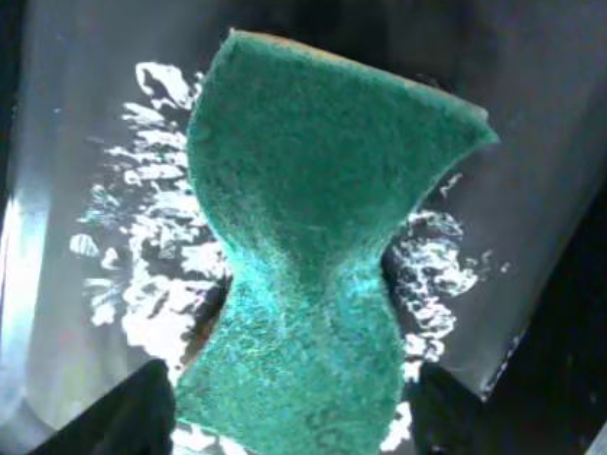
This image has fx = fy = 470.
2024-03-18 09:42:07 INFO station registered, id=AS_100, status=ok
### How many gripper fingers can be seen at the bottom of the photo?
There are two gripper fingers.

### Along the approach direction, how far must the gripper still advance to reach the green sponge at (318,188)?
About 3.2 centimeters, forward only.

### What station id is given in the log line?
The station id is AS_100.

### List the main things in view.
Sponge, dark surface, white residue, gripper fingers

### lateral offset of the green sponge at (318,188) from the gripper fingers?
That's 0.7 centimeters to the right.

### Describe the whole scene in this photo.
A green sponge, narrow in the middle, lies on a dark, shiny surface with white smears or residue on both sides of it. Two blurry dark gripper fingers reach in from the bottom, one on each side of the sponge.

